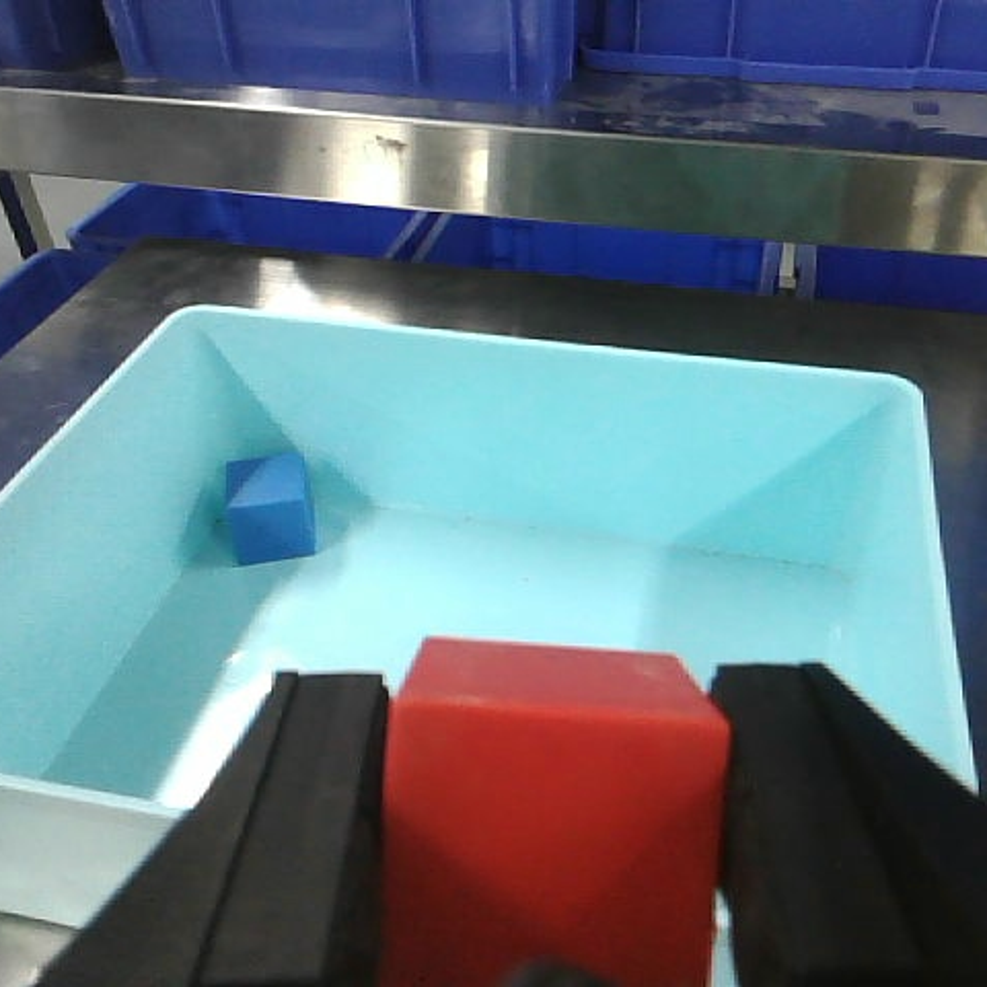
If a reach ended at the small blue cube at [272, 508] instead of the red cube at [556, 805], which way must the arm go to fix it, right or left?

right

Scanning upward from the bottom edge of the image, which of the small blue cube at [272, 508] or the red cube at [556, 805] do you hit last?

the small blue cube

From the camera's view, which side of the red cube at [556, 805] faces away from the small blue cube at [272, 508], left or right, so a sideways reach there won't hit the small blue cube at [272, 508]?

right

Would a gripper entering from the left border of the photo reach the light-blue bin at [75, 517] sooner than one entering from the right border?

yes

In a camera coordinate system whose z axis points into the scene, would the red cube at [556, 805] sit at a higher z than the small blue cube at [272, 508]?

no

